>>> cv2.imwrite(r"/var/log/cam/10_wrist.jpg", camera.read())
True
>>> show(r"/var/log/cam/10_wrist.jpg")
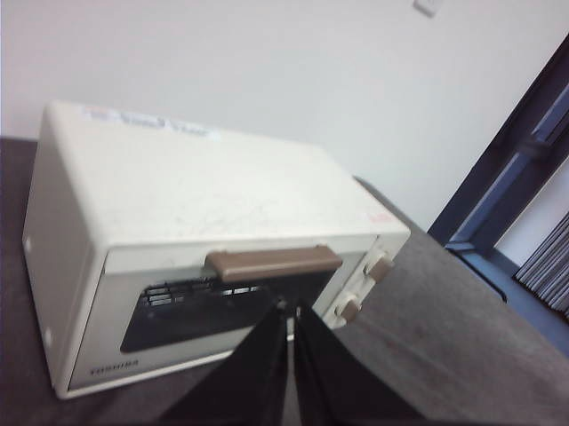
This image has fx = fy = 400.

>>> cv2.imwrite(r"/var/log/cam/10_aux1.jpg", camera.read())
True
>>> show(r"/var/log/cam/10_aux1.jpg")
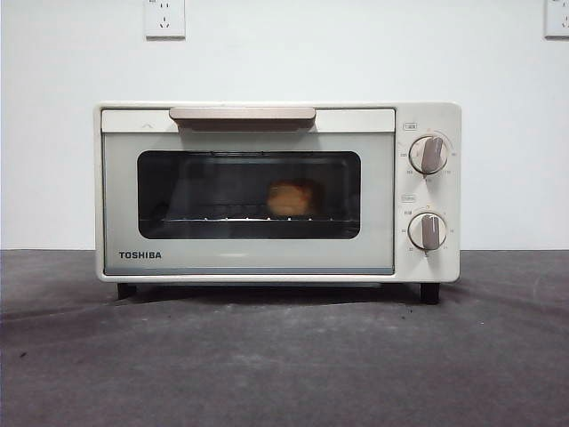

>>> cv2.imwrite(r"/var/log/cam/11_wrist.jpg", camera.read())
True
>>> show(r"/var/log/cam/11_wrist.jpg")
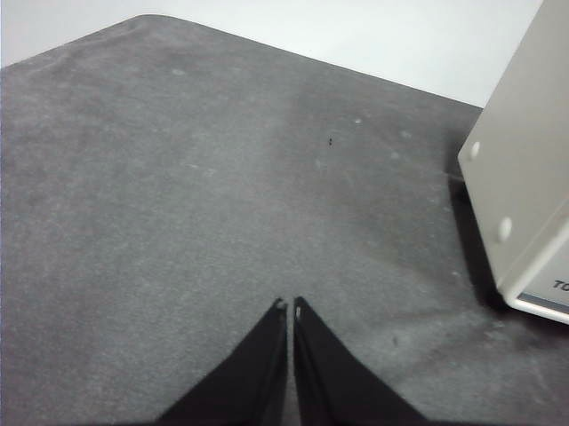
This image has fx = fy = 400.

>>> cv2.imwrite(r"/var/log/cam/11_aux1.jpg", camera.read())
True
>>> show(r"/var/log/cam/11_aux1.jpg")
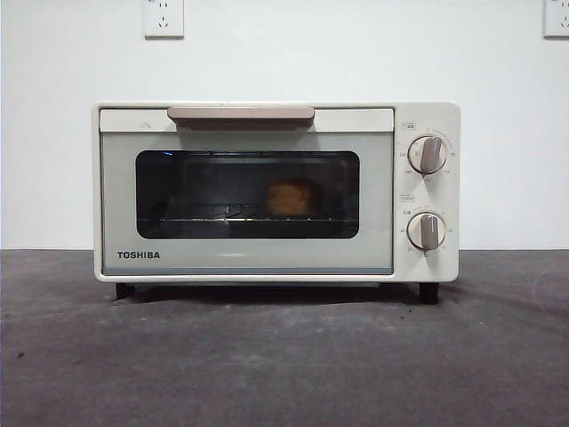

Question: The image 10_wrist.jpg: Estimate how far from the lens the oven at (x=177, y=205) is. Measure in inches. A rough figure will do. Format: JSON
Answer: {"result_in": 13}

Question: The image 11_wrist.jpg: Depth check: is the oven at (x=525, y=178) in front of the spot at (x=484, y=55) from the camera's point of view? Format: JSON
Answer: {"result": true}

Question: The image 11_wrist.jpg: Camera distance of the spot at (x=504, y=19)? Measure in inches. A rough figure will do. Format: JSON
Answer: {"result_in": 24}

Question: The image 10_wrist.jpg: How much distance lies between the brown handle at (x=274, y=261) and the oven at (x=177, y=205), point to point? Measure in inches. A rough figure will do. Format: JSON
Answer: {"result_in": 4}

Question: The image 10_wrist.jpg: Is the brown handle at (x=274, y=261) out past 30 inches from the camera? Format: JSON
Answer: {"result": false}

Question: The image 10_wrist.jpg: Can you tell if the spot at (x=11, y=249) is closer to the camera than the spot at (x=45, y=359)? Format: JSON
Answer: {"result": false}

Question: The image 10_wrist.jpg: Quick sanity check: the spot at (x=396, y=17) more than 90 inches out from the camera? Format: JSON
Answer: {"result": false}

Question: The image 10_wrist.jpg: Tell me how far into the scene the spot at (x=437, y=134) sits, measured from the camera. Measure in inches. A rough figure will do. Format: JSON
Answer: {"result_in": 53}

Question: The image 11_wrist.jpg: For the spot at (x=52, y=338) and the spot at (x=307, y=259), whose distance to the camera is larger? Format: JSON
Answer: {"result": "spot at (x=307, y=259)"}

